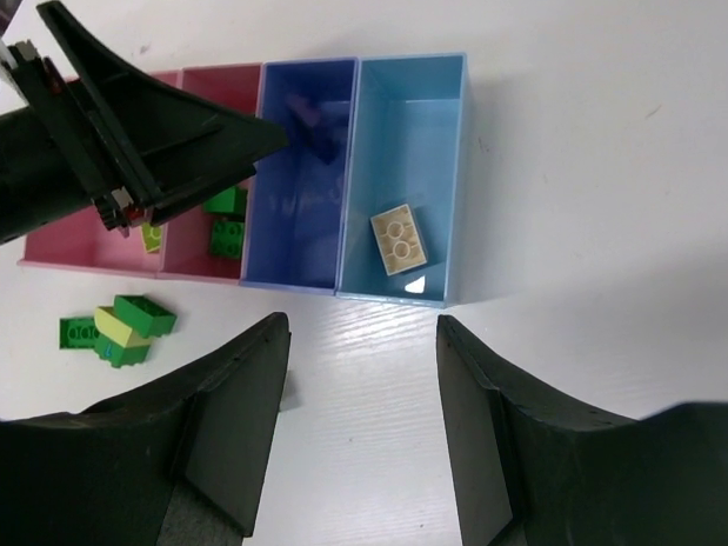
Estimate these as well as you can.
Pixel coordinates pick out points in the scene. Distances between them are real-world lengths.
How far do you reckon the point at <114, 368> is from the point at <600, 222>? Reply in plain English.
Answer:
It's about 45.4 cm.
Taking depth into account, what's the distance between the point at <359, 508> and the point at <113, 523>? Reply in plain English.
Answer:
Roughly 35.1 cm in a straight line.
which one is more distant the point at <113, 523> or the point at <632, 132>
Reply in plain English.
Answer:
The point at <632, 132>, it's more distant.
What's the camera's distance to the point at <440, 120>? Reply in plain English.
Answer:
Roughly 36.3 cm.
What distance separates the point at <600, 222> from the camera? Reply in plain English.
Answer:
That's 32.7 cm.
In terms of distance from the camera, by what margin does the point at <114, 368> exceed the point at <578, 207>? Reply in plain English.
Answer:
Something like 12.5 cm.
